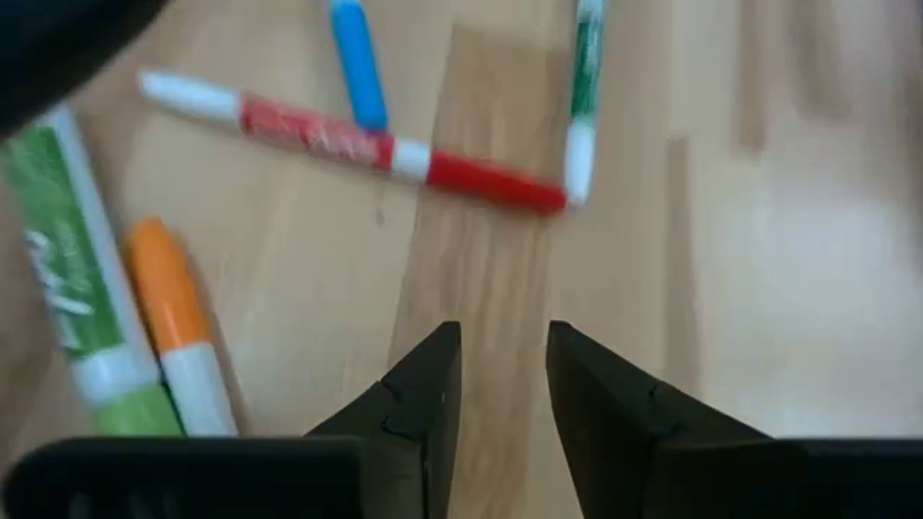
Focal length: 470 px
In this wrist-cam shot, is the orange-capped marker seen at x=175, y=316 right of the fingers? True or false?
False
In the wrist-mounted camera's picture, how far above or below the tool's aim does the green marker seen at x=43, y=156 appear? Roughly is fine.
Up by 0.04 m
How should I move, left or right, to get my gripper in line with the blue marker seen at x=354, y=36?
Left
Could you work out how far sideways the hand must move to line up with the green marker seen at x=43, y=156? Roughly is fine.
Left by 0.12 m
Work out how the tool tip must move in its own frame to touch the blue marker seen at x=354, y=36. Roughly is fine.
Left by 0.05 m, up by 0.07 m, forward by 0.08 m
